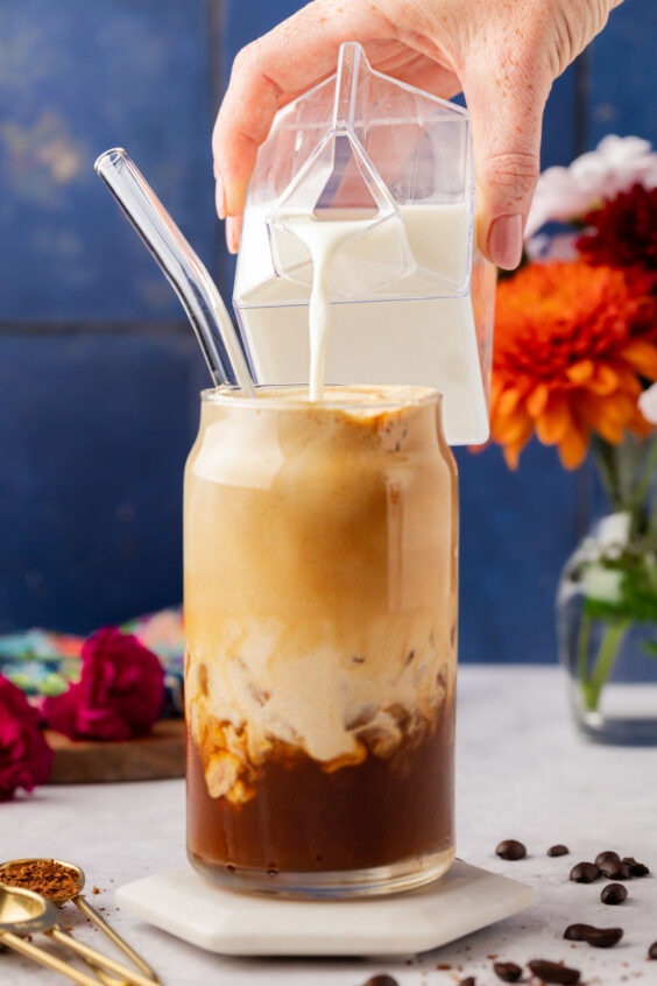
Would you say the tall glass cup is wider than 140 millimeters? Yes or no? No
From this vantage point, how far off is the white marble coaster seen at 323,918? 484 millimeters
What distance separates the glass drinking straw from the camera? 529 millimeters
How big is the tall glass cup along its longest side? 129 millimeters
